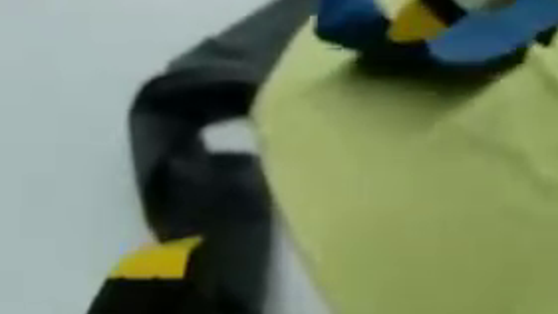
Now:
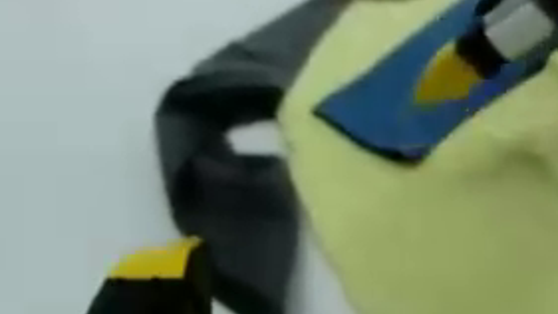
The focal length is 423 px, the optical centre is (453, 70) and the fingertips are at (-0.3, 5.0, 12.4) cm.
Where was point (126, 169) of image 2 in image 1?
[100, 171]
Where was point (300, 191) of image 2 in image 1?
[275, 190]
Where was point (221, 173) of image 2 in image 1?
[195, 173]
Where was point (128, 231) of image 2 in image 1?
[102, 234]
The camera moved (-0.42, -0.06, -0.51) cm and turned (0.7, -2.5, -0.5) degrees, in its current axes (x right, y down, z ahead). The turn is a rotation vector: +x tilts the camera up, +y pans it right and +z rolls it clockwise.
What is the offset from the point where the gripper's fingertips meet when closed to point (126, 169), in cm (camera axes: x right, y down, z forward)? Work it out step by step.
In image 1: (100, 171)
Lens distortion: too large to triangulate
Estimated depth ~ 23.1 cm
Right of the camera ~ -23.6 cm
Down from the camera ~ 7.2 cm
From the fingertips = (right, down, depth) - fingertips = (-23.6, 7.2, 23.1) - (-0.3, 5.0, 12.4) = (-23.3, 2.2, 10.7) cm
Between the fingers? no
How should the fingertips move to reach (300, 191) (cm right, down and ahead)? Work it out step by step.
In image 1: (275, 190)
Lens distortion: too large to triangulate
Estimated depth ~ 24.0 cm
Right of the camera ~ -9.4 cm
Down from the camera ~ 7.4 cm
From the fingertips = (right, down, depth) - fingertips = (-9.4, 7.4, 24.0) - (-0.3, 5.0, 12.4) = (-9.1, 2.4, 11.6) cm
Between the fingers? no
